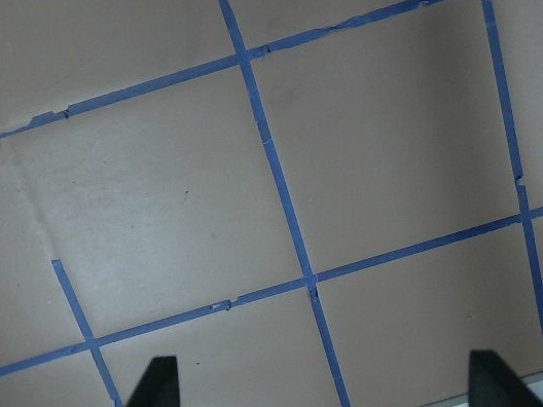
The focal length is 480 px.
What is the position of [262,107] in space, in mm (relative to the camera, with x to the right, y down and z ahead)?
(-9, -94, 467)

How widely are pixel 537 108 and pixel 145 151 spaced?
1.293 feet

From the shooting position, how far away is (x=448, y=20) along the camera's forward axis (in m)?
0.45

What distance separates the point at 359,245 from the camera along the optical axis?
504mm

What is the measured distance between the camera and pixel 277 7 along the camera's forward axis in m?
0.44

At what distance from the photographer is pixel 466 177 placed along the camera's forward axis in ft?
1.60

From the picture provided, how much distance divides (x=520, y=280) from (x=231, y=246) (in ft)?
1.04

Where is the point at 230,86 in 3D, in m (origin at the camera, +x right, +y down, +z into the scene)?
(-0.039, -0.113, 0.462)

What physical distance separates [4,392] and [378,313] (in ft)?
1.39

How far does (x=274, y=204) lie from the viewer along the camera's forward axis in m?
0.49

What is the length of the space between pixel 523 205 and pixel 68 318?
498 mm

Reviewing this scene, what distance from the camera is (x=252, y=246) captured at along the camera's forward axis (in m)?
0.50

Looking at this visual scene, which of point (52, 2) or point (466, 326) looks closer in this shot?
point (52, 2)

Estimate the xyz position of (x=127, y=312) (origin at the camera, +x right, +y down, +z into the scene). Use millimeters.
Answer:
(-154, 117, 519)

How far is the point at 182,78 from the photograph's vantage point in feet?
1.51

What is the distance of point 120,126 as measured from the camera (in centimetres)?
47.0

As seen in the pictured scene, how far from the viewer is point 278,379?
1.781ft

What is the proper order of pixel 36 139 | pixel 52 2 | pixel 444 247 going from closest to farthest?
pixel 52 2
pixel 36 139
pixel 444 247

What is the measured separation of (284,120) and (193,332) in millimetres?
249

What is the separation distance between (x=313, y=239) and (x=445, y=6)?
0.26m

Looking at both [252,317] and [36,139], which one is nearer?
[36,139]

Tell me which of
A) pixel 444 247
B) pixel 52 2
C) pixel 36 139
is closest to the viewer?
pixel 52 2
